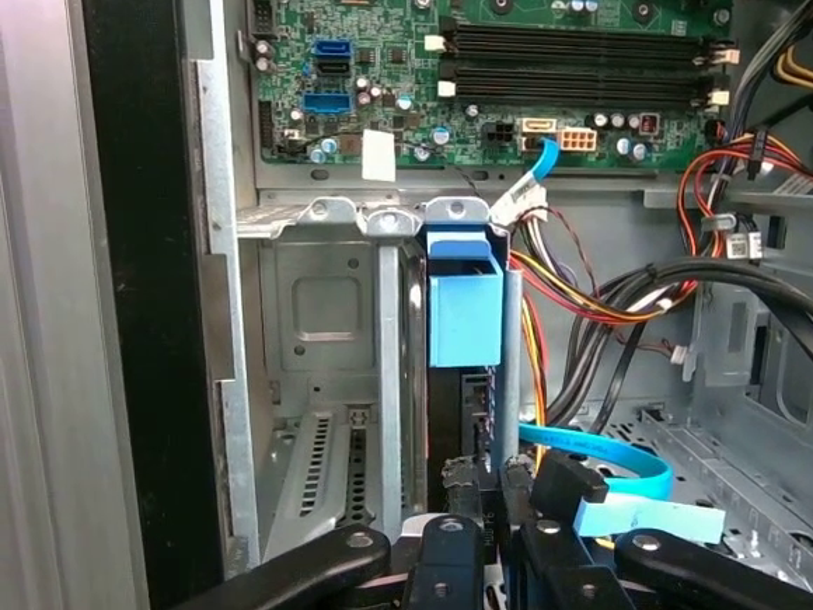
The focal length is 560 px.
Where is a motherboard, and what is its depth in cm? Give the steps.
Position in the image: (471, 49)
Edges: (252, 51), (729, 56)
Size in pixels = sqrt((729 - 252)^2 + (56 - 51)^2) = 477 px
True size: about 23.8 cm
Depth = focal length * true size / size in pixels = 560 * 23.8 / 477 = 27.9 cm
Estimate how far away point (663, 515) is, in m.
0.13
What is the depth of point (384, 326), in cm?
15.8
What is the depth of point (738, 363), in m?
0.29
